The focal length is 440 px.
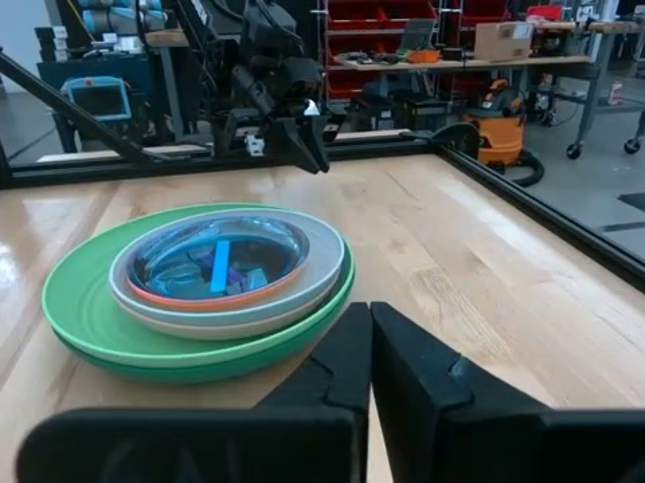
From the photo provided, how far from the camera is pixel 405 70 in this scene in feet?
9.151

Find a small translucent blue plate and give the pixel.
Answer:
(222, 255)

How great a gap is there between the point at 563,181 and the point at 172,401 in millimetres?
2904

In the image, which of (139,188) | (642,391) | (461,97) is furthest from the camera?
(461,97)

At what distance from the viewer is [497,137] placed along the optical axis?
2903 millimetres

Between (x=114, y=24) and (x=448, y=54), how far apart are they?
213.2 cm

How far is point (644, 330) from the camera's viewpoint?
310mm

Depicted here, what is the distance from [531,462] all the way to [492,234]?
43.6 cm

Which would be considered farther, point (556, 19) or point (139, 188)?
point (556, 19)

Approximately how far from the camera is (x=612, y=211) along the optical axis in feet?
7.502

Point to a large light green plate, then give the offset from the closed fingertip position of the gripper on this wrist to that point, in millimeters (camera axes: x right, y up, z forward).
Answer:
(74, 315), offset (-189, -35, 201)

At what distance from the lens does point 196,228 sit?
1.245 ft

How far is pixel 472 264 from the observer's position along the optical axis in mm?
391

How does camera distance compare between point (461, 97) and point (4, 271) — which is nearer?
point (4, 271)

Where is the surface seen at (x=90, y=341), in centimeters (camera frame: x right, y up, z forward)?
(-15.8, -6.8, 29.5)

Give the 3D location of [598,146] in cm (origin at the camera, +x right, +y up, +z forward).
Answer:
(203.3, 69.8, 317.3)

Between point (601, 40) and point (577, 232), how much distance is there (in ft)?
10.907

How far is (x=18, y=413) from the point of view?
0.851 feet

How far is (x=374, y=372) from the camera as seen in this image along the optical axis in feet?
0.294
